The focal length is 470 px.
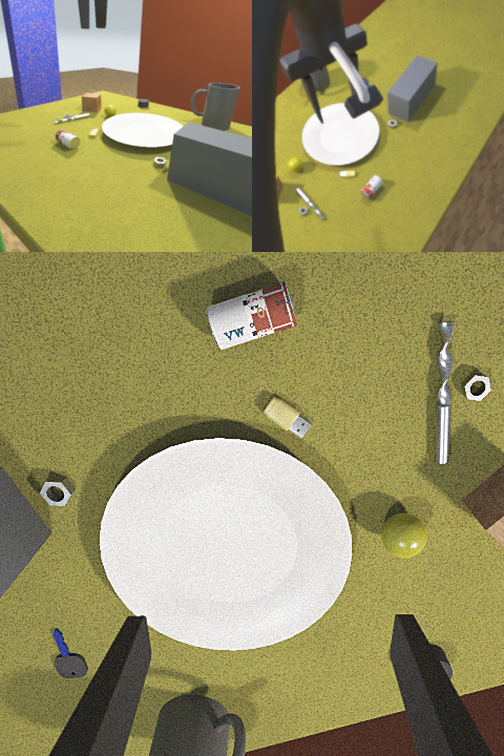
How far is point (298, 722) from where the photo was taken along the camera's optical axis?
0.480 m

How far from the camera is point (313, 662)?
0.442 meters

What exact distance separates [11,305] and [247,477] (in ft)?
0.607

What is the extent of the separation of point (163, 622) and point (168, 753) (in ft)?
0.379

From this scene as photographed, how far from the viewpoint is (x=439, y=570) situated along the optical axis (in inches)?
15.33

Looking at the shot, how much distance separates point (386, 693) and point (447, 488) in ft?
0.733

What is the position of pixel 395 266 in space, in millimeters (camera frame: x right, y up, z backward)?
(88, 146, -287)

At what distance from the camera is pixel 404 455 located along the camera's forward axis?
13.52 inches

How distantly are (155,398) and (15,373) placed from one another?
9.2 centimetres

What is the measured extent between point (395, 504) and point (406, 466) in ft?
0.105

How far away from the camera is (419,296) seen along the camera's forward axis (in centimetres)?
29.4

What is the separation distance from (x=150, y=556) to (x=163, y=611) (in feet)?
0.168

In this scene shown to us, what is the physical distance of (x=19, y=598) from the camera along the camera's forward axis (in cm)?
41.6

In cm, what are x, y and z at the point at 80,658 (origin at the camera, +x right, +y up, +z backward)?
(-15.5, -14.1, -44.2)

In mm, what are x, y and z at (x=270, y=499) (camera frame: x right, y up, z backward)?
(14, 3, -360)

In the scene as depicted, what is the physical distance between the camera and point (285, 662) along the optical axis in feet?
1.450

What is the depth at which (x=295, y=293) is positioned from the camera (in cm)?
29.7

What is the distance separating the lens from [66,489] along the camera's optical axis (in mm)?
355
